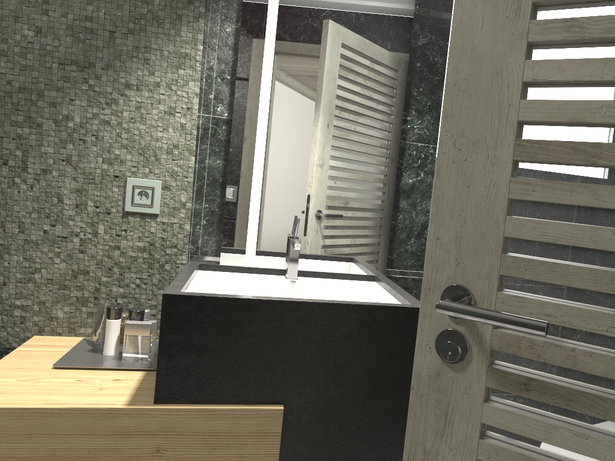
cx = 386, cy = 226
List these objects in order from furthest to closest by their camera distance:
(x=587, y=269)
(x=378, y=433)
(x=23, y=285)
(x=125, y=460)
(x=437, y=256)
1. (x=23, y=285)
2. (x=378, y=433)
3. (x=125, y=460)
4. (x=437, y=256)
5. (x=587, y=269)

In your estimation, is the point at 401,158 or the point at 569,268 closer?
the point at 569,268

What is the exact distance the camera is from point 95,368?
5.65ft

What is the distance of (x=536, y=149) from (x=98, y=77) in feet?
5.76

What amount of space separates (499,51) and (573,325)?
18.7 inches

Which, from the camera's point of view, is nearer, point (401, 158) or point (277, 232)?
point (277, 232)

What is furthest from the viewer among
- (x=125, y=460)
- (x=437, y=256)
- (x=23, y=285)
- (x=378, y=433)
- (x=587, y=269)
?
(x=23, y=285)

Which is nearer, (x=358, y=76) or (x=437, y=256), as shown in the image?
(x=437, y=256)

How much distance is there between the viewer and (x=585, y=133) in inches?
33.5

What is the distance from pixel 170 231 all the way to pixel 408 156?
39.9 inches

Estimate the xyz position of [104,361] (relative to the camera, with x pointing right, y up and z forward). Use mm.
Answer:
(-956, -459, 1782)

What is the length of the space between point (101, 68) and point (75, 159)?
353 mm

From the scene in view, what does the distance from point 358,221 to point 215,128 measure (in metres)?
0.68

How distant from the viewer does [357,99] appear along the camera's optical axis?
7.03 ft

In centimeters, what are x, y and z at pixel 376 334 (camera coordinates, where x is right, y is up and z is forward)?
(-3, -34, 165)

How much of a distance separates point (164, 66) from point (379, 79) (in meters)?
0.83

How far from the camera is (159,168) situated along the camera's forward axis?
2029 mm

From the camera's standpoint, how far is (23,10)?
1.88 metres

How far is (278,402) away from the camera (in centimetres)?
159

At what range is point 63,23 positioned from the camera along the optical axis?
6.26 ft

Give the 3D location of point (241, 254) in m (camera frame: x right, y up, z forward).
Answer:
(-0.57, -0.11, 2.08)

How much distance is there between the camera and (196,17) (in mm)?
2013

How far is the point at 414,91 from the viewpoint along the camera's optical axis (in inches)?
88.3
